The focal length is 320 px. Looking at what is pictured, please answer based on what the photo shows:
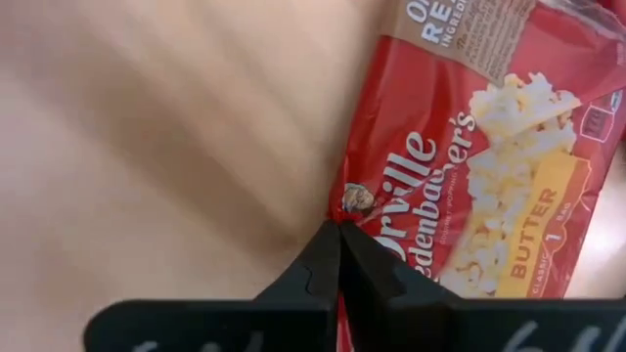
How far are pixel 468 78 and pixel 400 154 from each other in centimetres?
3.5

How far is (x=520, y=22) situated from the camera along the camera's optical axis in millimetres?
109

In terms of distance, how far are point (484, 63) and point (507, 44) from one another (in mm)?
11

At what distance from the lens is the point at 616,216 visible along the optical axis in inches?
6.17

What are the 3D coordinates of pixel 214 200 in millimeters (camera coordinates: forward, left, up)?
(98, 30, -7)

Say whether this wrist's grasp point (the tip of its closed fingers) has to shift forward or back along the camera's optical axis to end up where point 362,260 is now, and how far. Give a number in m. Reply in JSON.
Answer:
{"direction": "back", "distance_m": 0.034}

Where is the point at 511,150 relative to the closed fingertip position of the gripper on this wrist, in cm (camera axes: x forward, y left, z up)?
(0.8, -6.4, 2.9)

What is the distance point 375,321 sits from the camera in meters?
0.066

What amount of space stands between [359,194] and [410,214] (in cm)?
2.1

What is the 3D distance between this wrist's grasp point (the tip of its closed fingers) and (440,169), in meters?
0.041

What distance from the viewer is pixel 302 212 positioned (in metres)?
0.107

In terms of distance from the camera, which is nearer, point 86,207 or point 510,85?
point 86,207

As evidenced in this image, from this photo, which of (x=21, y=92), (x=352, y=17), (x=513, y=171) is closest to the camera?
(x=21, y=92)

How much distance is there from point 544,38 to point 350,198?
0.298 ft

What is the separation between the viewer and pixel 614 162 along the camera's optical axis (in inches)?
5.88

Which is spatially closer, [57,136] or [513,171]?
[57,136]

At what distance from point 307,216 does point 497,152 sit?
7.4 centimetres

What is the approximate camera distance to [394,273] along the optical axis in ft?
0.223

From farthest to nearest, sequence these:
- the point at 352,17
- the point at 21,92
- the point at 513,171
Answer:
the point at 513,171 → the point at 352,17 → the point at 21,92

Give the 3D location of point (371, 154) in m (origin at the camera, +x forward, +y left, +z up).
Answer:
(0.104, -0.020, 0.008)

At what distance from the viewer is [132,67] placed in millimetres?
84

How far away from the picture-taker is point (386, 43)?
0.326 ft

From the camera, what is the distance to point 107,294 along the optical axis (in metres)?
0.094

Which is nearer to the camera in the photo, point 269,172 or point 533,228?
point 269,172

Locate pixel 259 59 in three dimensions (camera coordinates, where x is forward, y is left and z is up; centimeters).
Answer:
(9.3, 1.5, 3.5)

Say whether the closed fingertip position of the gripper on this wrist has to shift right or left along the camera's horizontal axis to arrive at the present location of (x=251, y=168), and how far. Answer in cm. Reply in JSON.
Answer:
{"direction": "left", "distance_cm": 2.9}

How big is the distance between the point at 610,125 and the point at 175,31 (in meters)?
0.164
